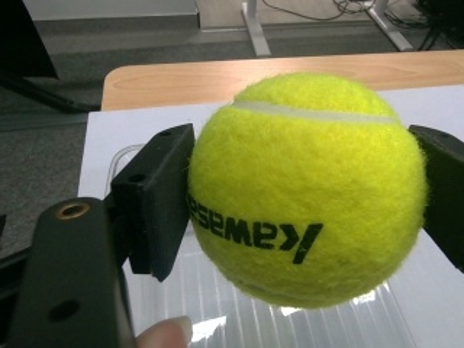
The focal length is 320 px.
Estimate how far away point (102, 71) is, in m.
1.312
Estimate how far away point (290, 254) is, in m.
0.078
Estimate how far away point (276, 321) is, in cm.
17.9
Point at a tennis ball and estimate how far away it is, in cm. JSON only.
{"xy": [308, 186], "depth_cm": 7.3}
